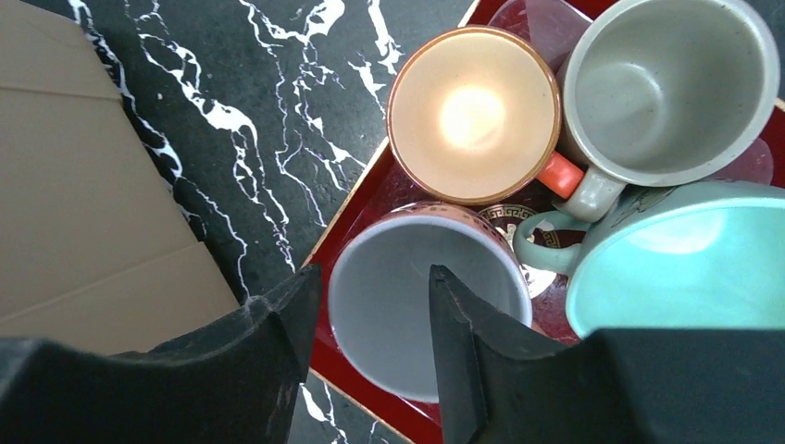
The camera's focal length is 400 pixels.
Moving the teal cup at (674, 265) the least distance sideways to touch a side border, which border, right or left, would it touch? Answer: right
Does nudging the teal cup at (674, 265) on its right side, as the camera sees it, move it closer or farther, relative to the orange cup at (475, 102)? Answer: closer
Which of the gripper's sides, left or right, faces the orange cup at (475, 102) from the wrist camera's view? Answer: right
